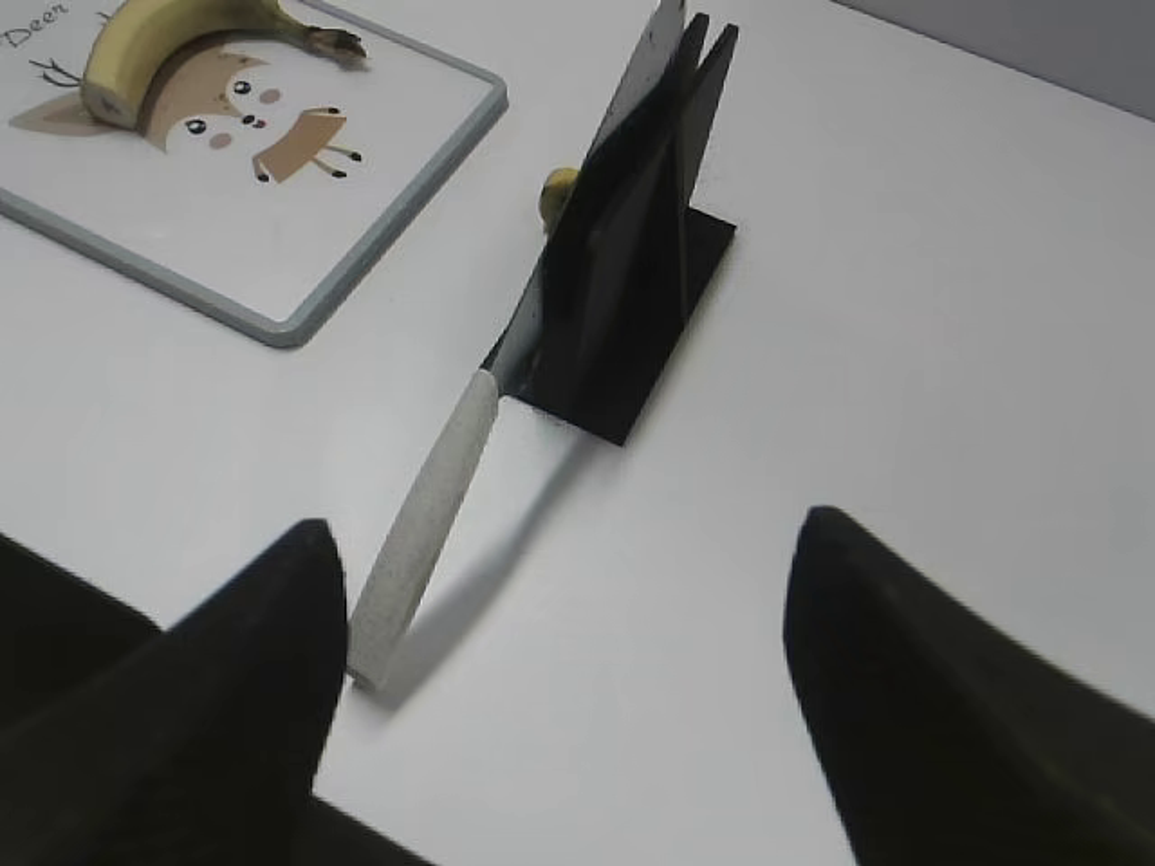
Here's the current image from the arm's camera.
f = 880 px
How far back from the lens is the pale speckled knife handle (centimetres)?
Estimated at 31.0 centimetres.
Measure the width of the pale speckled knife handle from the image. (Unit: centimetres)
Somewhere near 1.9 centimetres.
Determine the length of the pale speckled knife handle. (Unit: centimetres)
Best guess, 11.8 centimetres.
